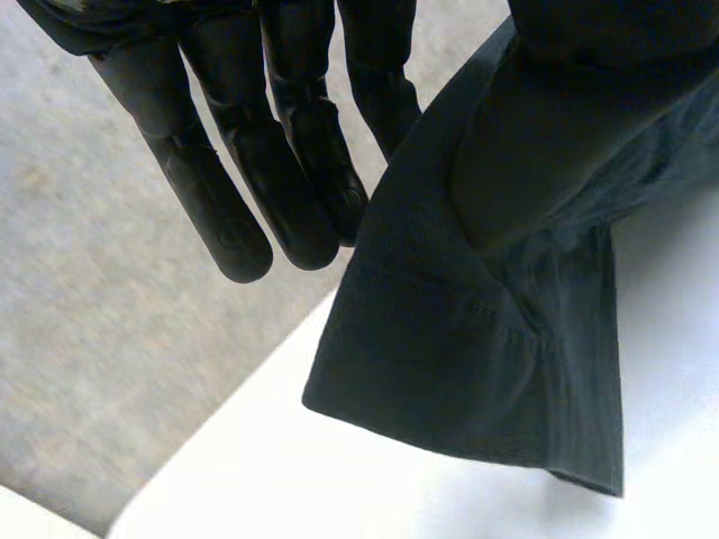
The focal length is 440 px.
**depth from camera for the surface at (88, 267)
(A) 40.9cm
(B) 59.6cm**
(B) 59.6cm

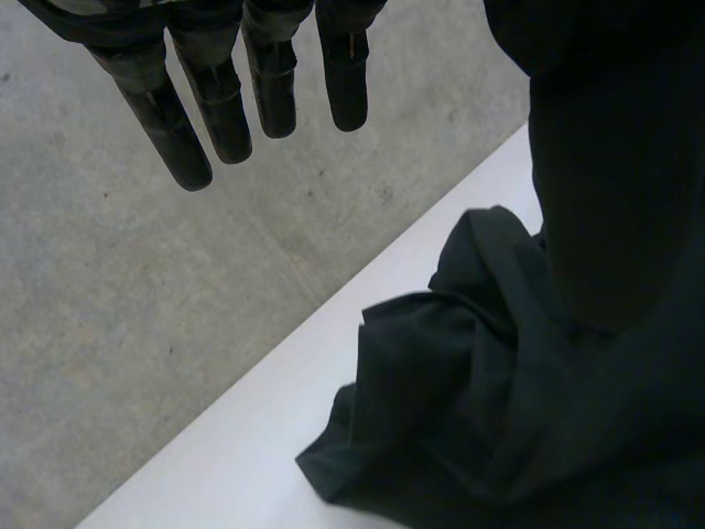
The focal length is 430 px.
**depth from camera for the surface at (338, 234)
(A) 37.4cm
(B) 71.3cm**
(B) 71.3cm

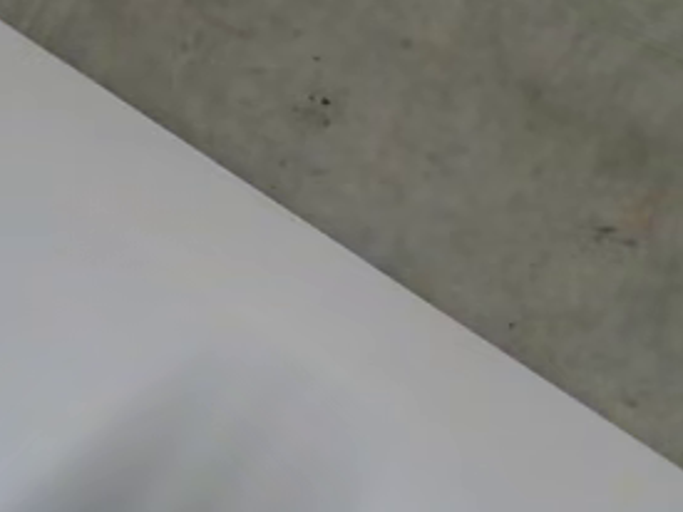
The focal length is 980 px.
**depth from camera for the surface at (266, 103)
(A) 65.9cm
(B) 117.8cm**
(A) 65.9cm

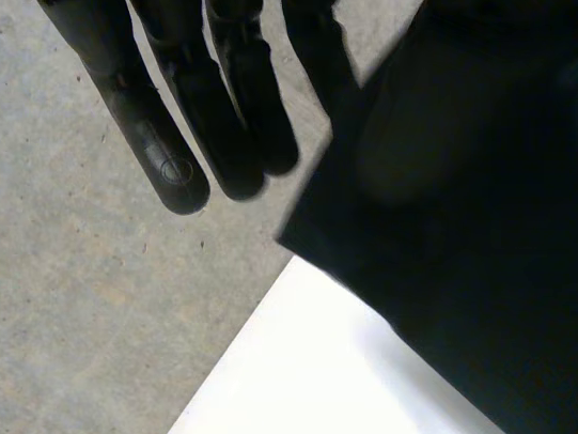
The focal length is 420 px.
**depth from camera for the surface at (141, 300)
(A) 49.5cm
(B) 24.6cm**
(A) 49.5cm

